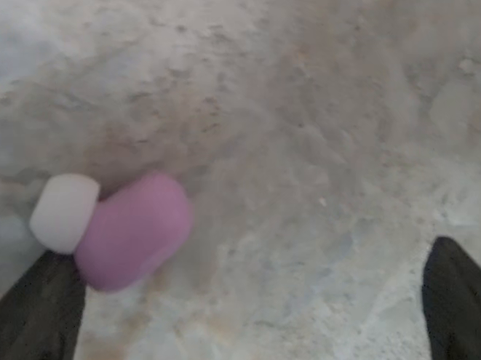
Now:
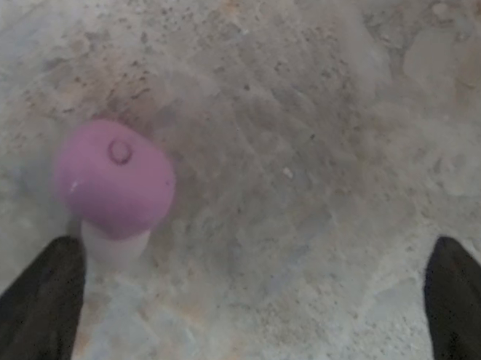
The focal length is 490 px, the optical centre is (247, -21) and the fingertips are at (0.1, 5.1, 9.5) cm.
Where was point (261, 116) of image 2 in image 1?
[309, 151]
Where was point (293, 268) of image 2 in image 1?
[314, 289]
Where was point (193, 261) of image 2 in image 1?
[230, 282]
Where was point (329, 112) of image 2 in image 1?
[365, 149]
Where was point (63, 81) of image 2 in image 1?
[143, 114]
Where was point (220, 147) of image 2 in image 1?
[270, 178]
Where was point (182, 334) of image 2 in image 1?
[209, 350]
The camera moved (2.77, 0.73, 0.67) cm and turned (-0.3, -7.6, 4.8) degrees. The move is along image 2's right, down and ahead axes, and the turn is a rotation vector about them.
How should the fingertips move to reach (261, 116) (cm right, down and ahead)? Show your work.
Match in image 1: (309, 151)
Lens distortion: small
Corrected for the turn = (309, 151) rotated by (0.3, 7.6, -4.8) degrees = (391, 144)
Disparity in x = 391 - 261 = 130 px
Pixels from centre = 391 - 247 = 144 px
Depth = (focal length × move right - pixels from centre × move ahead) / disparity = (490 × 2.77 - 144 × 0.67) / 130 = (1357.3 - 96.48) / 130 = 1260.82 / 130 = 9.7 cm
Right of the camera ≈ 0.3 cm
Down from the camera ≈ 2.5 cm
Offset = (right, down, depth) - fingertips = (0.3, 2.5, 9.7) - (0.1, 5.1, 9.5) = (0.2, -2.6, 0.2) cm
Between the fingers? no
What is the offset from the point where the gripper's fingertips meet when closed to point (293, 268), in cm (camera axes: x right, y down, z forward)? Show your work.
Match in image 1: (314, 289)
Lens distortion: small
Corrected for the turn = (314, 289) rotated by (0.3, 7.6, -4.8) degrees = (408, 285)
Disparity in x = 408 - 293 = 115 px
Pixels from centre = 408 - 247 = 161 px
Depth = (focal length × move right - pixels from centre × move ahead) / disparity = (490 × 2.77 - 161 × 0.67) / 115 = (1357.3 - 107.87) / 115 = 1249.43 / 115 = 10.9 cm
Right of the camera ≈ 1.0 cm
Down from the camera ≈ 6.0 cm
Offset = (right, down, depth) - fingertips = (1.0, 6.0, 10.9) - (0.1, 5.1, 9.5) = (0.9, 0.9, 1.4) cm
Between the fingers? maybe
